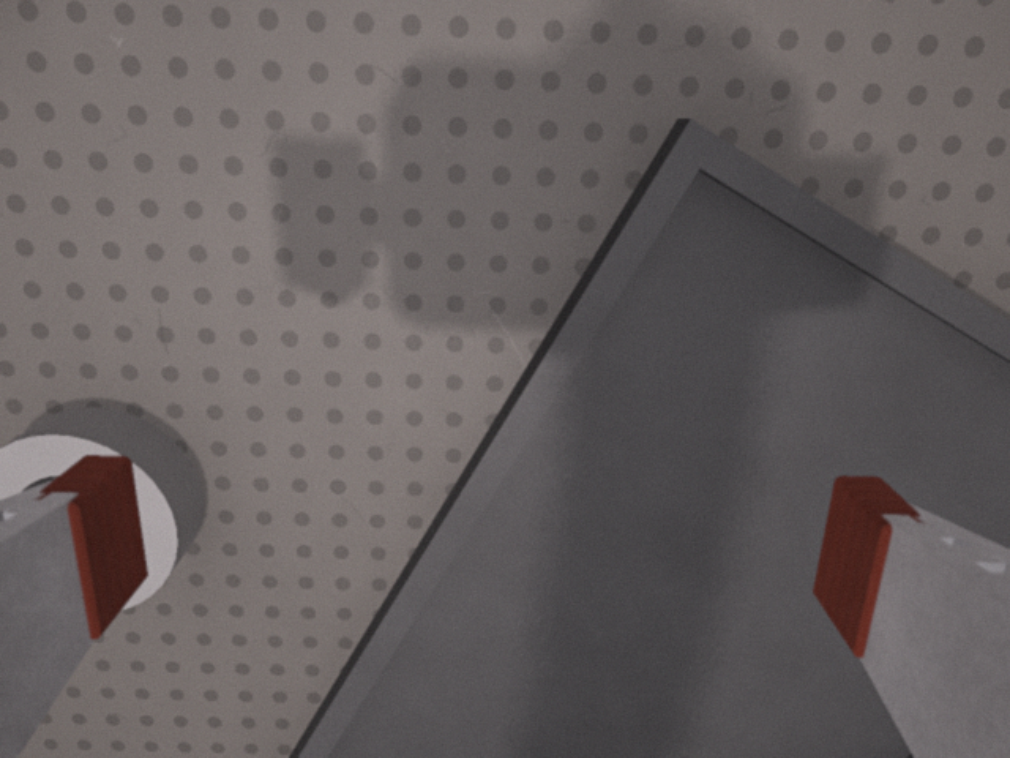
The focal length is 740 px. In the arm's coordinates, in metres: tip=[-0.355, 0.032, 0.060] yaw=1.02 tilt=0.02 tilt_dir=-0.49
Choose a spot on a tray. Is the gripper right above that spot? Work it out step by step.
Tray: at (685, 491)
Where the gripper would land: (492, 329)
Gap right in the image: about 0.057 m
Gap up in the image: about -0.046 m
Image right, in the arm's axes = (cos(yaw), sin(yaw)) = (cos(1.02), sin(1.02)) = (0.523, 0.852)
Image up, in the arm's axes = (-sin(yaw), cos(yaw)) = (-0.852, 0.523)
Move = gap right * image right + gap up * image up = 0.057 * (0.523, 0.852) + (-0.046) * (-0.852, 0.523) = (0.069, 0.025) m
Target = tip + move = (-0.355, 0.032) + (0.069, 0.025) = (-0.286, 0.057) m
Length of the move = sqrt(0.069^2 + 0.025^2) = 0.073 m
Lined up (within 0.02 m)? 0.073 >= 0.02, so no
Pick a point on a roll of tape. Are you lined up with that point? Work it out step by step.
Roll of tape: at (153, 466)
Where the gripper would land: (492, 329)
Gap right in the image: about -0.089 m
Gap up in the image: about -0.036 m
Image right, in the arm's axes = (cos(yaw), sin(yaw)) = (cos(1.02), sin(1.02)) = (0.523, 0.852)
Image up, in the arm's axes = (-sin(yaw), cos(yaw)) = (-0.852, 0.523)
Move = gap right * image right + gap up * image up = -0.089 * (0.523, 0.852) + (-0.036) * (-0.852, 0.523) = (-0.016, -0.095) m
Target = tip + move = (-0.355, 0.032) + (-0.016, -0.095) = (-0.371, -0.063) m
Length of the move = sqrt((-0.016)^2 + (-0.095)^2) = 0.096 m
Lined up (within 0.02 m)? 0.096 >= 0.02, so no
